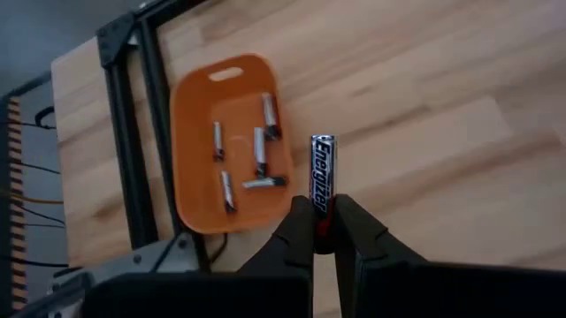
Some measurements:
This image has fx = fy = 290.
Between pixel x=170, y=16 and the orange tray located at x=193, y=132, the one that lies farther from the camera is pixel x=170, y=16.
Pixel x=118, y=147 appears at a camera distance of 34 centimetres.
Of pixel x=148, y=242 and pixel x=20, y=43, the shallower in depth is pixel x=148, y=242.
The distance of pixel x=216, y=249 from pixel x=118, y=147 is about 17 centimetres.
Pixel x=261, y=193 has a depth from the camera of 29 centimetres.
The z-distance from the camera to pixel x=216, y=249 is 30 centimetres.
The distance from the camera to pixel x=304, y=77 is 31 centimetres.
